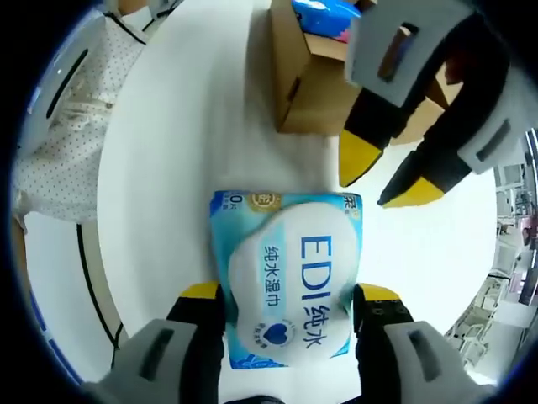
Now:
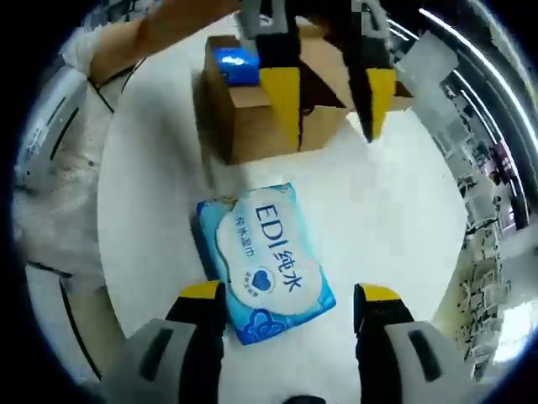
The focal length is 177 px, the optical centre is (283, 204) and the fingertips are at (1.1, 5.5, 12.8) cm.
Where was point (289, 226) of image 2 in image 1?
[339, 270]
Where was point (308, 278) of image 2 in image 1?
[333, 335]
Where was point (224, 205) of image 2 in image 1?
[252, 214]
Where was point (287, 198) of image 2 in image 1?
[349, 223]
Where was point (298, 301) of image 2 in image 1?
[311, 357]
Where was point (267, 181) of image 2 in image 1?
[327, 173]
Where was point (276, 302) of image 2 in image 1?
[285, 355]
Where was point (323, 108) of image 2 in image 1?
[431, 103]
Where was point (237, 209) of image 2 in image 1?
[273, 232]
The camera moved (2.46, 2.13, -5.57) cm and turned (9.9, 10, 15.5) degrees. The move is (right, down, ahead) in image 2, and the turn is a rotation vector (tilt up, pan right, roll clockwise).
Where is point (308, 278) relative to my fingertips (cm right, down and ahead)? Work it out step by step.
Match in image 1: (333, 335)
Lens distortion: too large to triangulate
Depth by eye ≈ 15.0 cm
Right of the camera ≈ 2.2 cm
Down from the camera ≈ 6.7 cm
From the fingertips = (right, down, depth) - fingertips = (2.2, 6.7, 15.0) - (1.1, 5.5, 12.8) = (1.1, 1.2, 2.2) cm
Between the fingers? no
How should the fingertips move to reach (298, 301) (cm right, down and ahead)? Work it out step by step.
Match in image 1: (311, 357)
Lens distortion: too large to triangulate
Depth by eye ≈ 14.1 cm
Right of the camera ≈ 1.3 cm
Down from the camera ≈ 8.7 cm
From the fingertips = (right, down, depth) - fingertips = (1.3, 8.7, 14.1) - (1.1, 5.5, 12.8) = (0.2, 3.2, 1.3) cm
Between the fingers? no
